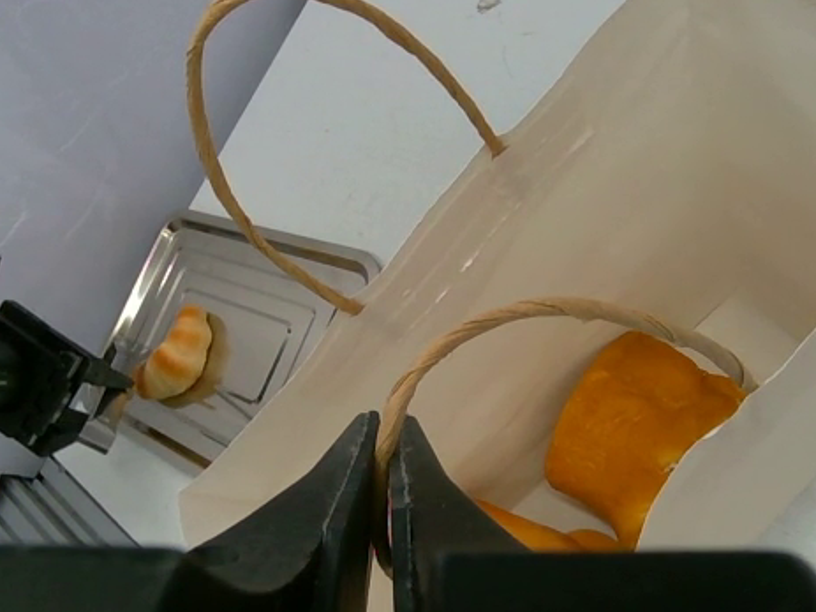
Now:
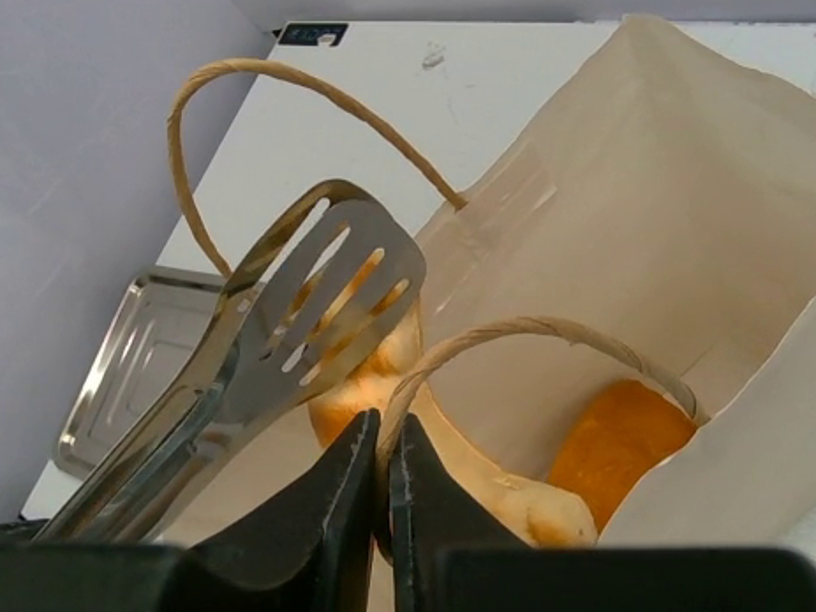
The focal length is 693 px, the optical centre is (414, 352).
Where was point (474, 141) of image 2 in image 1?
[528, 96]
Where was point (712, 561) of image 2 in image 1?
on the gripper
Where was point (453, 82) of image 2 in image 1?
[509, 27]
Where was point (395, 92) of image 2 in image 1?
[446, 36]
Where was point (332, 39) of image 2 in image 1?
out of view
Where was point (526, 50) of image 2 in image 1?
out of view
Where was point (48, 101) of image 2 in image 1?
[81, 32]
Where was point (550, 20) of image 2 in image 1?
out of view
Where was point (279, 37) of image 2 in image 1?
out of view
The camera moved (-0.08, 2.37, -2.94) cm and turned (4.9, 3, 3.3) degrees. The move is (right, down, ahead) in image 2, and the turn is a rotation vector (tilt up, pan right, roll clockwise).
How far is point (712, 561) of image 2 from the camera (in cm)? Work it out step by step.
In image 1: it moves with the camera, so can't triangulate
Estimated depth ≈ 3.5 cm
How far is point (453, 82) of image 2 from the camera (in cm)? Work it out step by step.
In image 1: (509, 27)
Lens distortion: small
Corrected for the turn = (509, 27) rotated by (-4.9, -3, -3.3) degrees = (453, 94)
Parallax in y = 94 - 82 = 12 px
Pixels from centre = 94 - 352 = -258 px
Depth = (focal length × move down - pixels from centre × move ahead) / parallax = (693 × 2.37 - (-258) × (-2.94)) / 12 = (1642.41 - 758.52) / 12 = 883.89 / 12 = 73.7 cm
